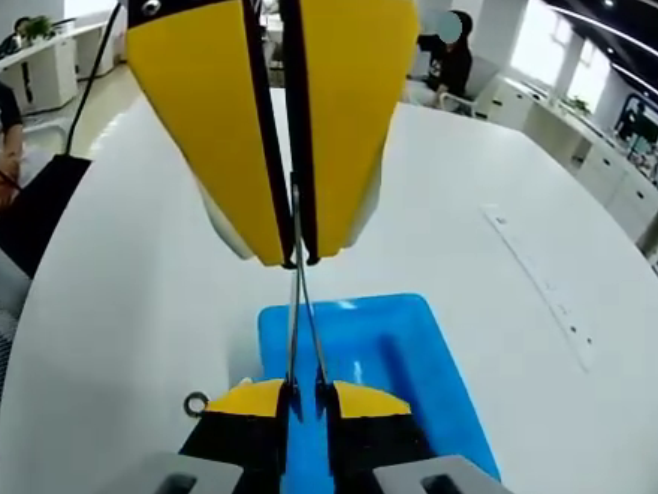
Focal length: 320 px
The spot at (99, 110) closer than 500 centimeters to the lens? yep
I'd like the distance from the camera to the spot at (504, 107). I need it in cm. It's roughly 275.8 centimeters from the lens.
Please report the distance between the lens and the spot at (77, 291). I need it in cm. Looks like 21.7 centimeters.
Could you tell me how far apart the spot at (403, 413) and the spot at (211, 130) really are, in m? The distance is about 0.086 meters.
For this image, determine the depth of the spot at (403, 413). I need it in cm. I'd say 8.1 centimeters.
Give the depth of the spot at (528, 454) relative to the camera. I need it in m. Close to 0.188 meters.
